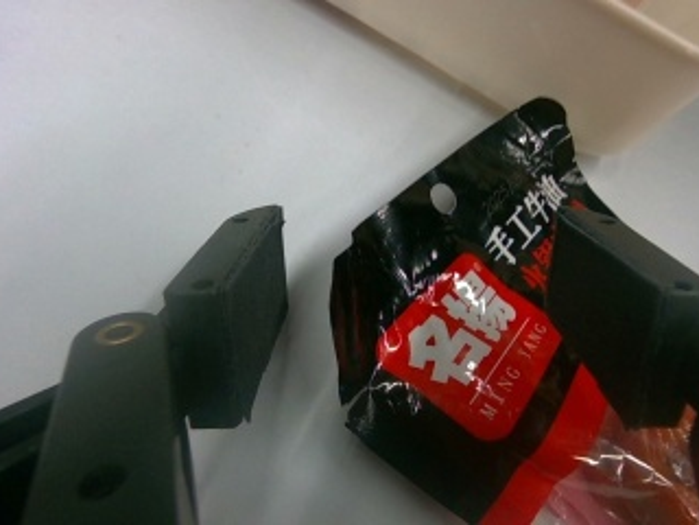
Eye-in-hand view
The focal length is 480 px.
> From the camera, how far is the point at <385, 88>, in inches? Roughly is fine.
About 6 inches.
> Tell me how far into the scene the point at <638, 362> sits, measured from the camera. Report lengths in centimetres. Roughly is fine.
About 7 centimetres.
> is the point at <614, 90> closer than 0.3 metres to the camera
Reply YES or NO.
YES.
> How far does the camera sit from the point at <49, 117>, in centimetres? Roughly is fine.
About 12 centimetres.
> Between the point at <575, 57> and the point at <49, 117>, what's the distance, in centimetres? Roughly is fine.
About 14 centimetres.
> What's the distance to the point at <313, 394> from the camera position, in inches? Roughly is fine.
About 4 inches.
